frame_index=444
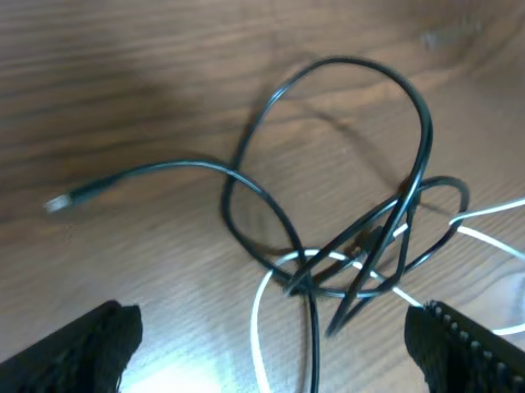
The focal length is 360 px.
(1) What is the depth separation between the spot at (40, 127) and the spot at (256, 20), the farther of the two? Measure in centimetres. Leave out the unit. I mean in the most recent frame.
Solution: 6
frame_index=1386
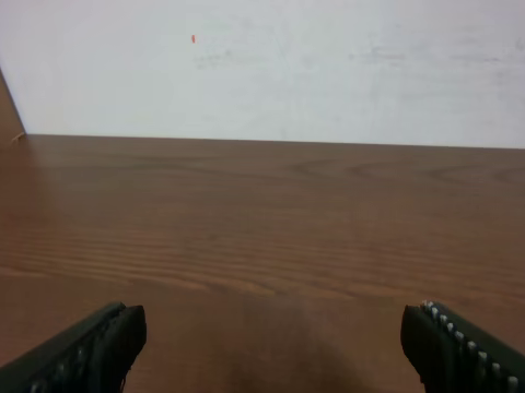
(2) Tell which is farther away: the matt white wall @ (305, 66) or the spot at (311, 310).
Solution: matt white wall @ (305, 66)
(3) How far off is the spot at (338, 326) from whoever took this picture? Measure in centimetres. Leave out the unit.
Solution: 29
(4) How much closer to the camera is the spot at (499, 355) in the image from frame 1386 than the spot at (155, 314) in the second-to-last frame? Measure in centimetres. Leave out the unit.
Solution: 13
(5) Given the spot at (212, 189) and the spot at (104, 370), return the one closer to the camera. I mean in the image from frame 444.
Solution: spot at (104, 370)
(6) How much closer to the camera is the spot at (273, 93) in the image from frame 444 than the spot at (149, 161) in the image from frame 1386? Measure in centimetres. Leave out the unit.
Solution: 33
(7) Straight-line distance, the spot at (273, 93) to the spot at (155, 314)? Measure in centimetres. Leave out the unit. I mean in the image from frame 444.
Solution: 16
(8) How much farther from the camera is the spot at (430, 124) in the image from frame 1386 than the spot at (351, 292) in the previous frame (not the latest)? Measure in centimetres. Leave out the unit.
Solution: 34
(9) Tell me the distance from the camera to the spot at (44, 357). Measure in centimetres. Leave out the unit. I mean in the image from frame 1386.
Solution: 7
